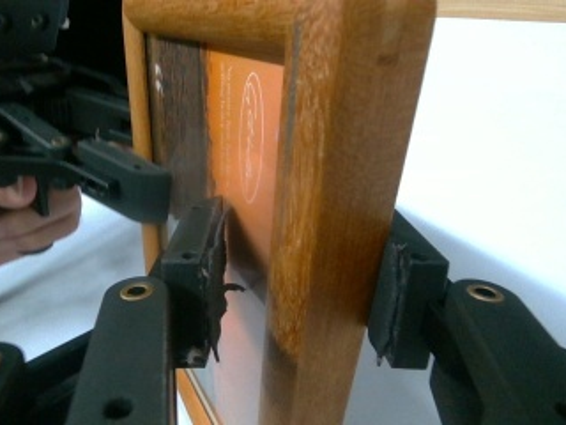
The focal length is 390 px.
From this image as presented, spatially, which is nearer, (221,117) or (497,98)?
(221,117)

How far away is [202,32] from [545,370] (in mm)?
88

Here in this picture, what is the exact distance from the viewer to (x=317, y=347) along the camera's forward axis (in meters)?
0.081

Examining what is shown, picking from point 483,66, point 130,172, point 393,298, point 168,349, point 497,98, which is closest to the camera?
point 168,349

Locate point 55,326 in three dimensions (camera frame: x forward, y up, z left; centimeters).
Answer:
(25.5, -8.0, 15.9)

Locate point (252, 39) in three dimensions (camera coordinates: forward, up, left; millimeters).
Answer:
(72, 33, 6)

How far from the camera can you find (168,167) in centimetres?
14.6

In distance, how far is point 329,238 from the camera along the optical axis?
69 millimetres

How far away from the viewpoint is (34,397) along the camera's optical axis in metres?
0.057

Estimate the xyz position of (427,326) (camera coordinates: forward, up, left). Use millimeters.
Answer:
(75, -22, -27)

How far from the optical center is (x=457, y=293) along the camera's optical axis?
7.3 cm

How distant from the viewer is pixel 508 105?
271 millimetres

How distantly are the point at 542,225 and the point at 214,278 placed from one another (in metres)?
0.184

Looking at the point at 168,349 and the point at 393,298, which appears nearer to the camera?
the point at 168,349

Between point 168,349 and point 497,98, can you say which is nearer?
point 168,349

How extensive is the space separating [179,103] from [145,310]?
0.245 feet

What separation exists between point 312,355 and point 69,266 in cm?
28.5

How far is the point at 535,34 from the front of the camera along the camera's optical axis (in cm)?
32.4

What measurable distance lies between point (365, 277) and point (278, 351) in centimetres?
2.4

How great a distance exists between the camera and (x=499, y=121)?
263mm

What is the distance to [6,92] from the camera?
16.2 cm

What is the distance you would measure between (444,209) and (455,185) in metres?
0.021

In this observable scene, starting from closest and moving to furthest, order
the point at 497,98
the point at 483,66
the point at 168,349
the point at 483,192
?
the point at 168,349
the point at 483,192
the point at 497,98
the point at 483,66
